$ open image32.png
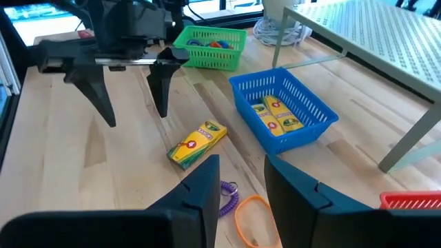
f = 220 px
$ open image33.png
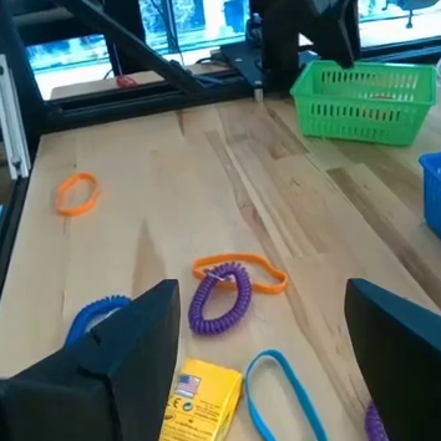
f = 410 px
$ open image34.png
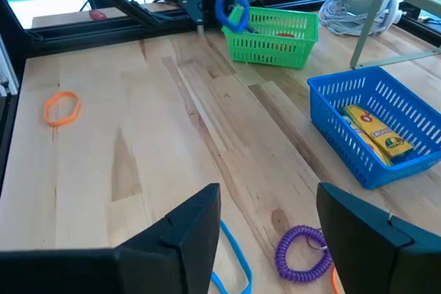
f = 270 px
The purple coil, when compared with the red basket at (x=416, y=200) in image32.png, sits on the left.
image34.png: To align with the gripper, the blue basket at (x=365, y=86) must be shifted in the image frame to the left.
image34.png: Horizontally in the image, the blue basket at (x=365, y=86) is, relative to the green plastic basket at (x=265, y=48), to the right.
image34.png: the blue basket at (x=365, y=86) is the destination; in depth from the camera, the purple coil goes farther
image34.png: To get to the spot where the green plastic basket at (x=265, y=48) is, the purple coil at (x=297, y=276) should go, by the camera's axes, 1.2cm left, 26.7cm up and 21.3cm forward.
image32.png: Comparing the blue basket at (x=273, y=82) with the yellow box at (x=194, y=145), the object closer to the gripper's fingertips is the yellow box.
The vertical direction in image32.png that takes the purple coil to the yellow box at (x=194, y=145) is up.
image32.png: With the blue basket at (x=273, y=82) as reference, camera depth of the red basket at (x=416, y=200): closer.
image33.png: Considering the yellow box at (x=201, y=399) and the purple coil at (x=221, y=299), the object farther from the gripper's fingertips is the purple coil.
